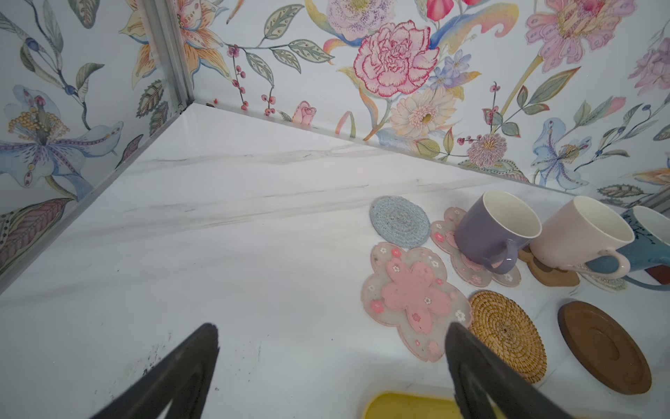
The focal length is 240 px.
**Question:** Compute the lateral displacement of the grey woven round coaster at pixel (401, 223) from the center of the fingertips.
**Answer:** Right: 125 mm.

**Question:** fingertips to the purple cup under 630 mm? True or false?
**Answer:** True.

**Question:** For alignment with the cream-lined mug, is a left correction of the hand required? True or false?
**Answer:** False.

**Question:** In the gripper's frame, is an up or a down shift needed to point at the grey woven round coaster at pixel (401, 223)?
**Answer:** Down.

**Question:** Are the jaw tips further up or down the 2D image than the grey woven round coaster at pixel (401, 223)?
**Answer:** Down.

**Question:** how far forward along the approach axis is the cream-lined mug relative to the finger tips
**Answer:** 221 mm.

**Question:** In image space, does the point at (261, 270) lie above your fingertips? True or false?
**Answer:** True.

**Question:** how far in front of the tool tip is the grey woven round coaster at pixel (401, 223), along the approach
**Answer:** 287 mm.

